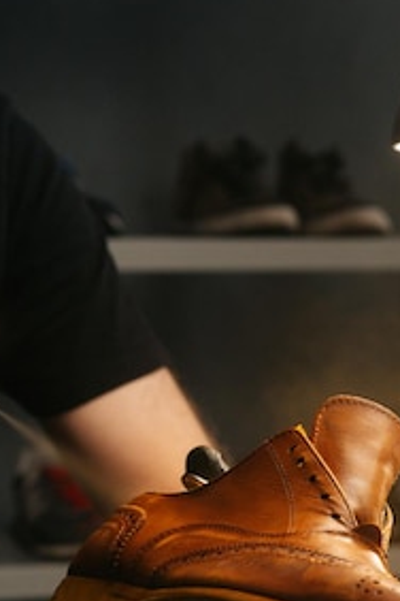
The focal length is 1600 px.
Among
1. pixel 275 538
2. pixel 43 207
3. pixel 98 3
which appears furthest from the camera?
pixel 98 3

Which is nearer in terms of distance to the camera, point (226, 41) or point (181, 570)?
point (181, 570)

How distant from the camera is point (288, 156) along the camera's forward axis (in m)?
2.43

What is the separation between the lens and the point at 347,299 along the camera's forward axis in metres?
2.73

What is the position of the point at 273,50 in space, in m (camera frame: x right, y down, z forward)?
(0.12, -0.41, 2.66)

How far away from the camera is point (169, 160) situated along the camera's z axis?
2.62 meters

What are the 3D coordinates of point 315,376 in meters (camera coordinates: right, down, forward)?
(0.20, 0.13, 2.74)

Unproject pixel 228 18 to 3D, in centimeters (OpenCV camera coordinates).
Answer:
(5, -46, 263)

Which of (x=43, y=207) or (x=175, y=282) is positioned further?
(x=175, y=282)

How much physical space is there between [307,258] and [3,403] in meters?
0.59

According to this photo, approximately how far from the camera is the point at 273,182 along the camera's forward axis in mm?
2598

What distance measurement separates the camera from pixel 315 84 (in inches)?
106

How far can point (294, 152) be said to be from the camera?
2.43 meters

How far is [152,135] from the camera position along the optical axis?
2.61 metres

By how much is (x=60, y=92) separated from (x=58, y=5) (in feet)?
0.46

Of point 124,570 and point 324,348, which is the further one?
point 324,348

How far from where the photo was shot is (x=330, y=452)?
32.8 inches

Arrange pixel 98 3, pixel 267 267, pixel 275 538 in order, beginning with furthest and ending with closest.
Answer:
1. pixel 98 3
2. pixel 267 267
3. pixel 275 538

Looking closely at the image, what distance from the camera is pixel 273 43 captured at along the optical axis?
266cm

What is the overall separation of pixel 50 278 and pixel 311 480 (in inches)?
27.3

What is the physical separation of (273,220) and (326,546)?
5.07ft

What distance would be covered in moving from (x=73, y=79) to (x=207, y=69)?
0.22m

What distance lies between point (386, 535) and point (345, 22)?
1.97 m
